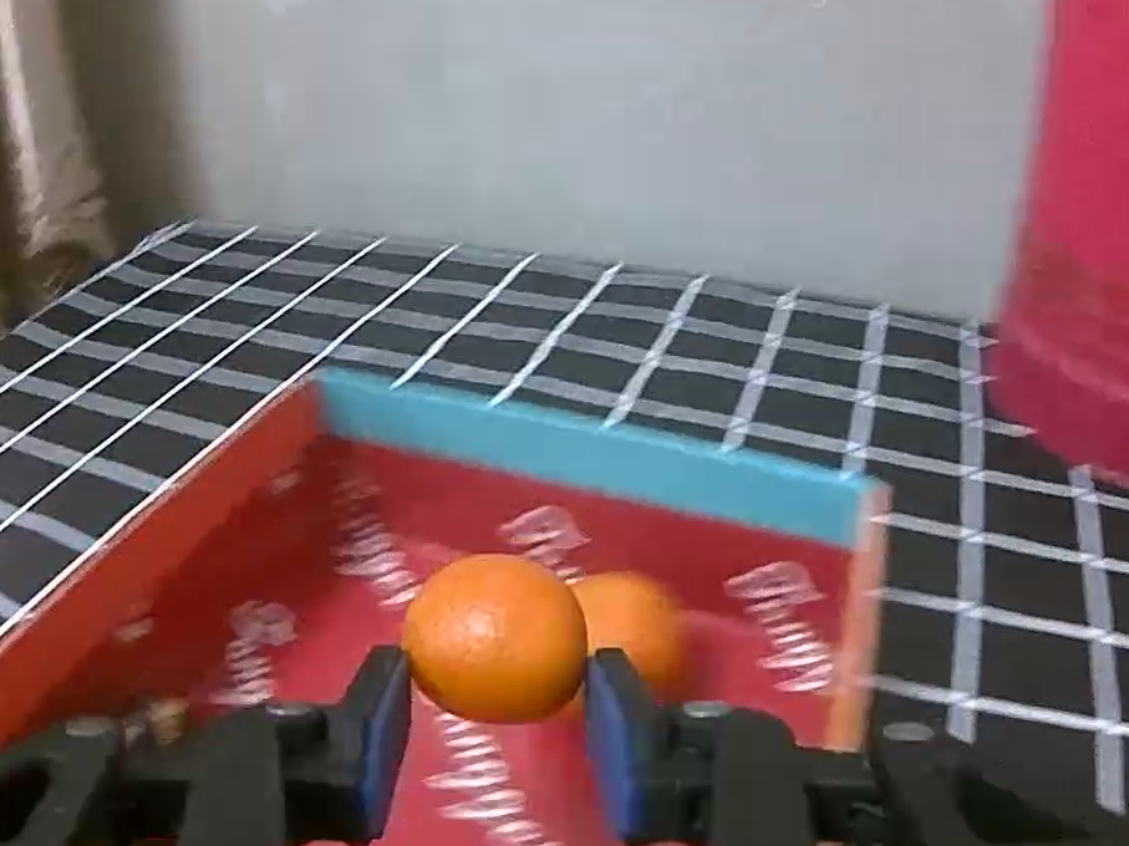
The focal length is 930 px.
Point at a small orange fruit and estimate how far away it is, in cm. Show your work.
Pixel: (493, 641)
Endpoints: (494, 555), (494, 722)
Apparent span = 722 - 555 = 167 px
Real span ≈ 2.6 cm
Distance from the camera = focal length × real span / apparent span = 930 × 2.6 / 167 = 14.5 cm
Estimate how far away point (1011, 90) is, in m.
0.38
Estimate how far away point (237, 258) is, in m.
0.54
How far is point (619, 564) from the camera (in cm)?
27.3
